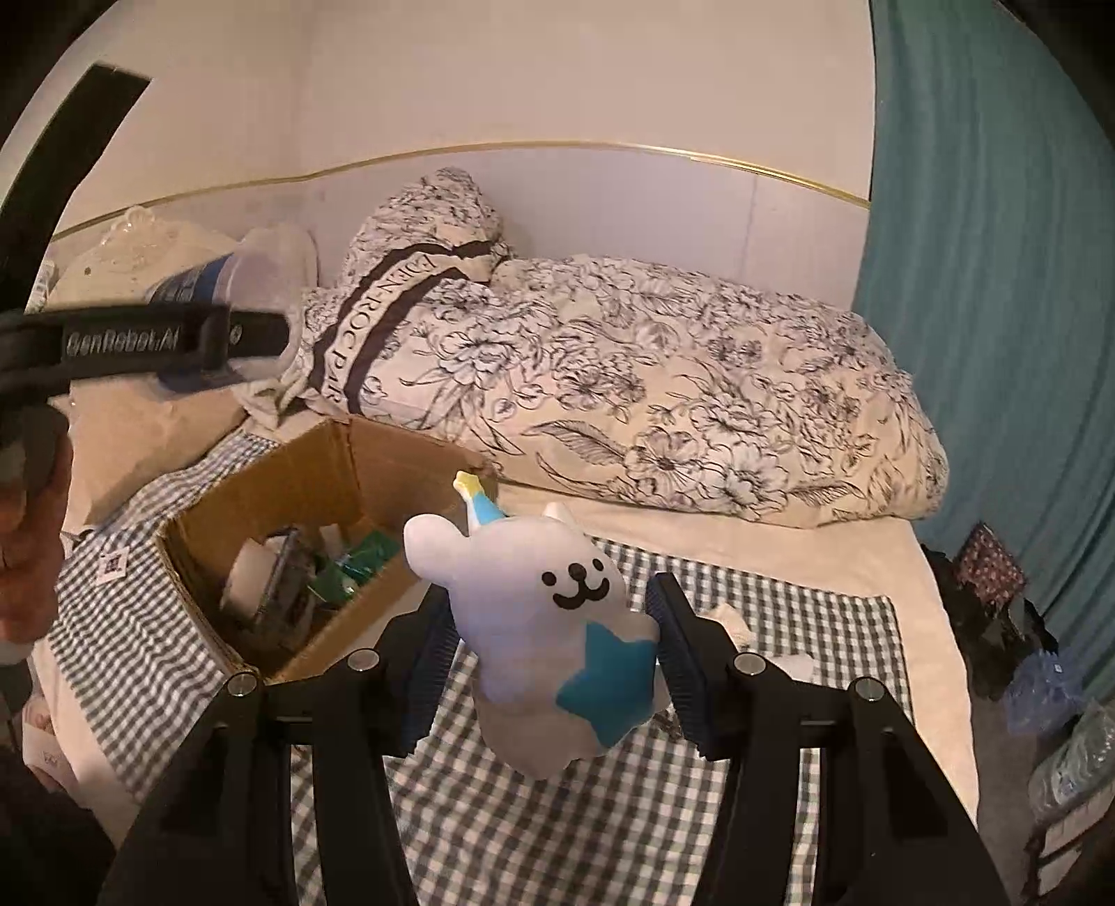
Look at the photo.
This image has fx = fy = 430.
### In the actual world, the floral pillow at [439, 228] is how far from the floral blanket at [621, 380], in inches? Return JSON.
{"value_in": 21.6}

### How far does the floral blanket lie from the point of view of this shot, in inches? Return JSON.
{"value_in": 22.5}

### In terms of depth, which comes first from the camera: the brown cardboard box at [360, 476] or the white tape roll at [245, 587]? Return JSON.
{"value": "white tape roll"}

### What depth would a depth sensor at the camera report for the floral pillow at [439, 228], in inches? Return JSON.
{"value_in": 30.6}

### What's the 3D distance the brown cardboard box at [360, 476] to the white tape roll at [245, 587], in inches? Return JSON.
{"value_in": 8.5}

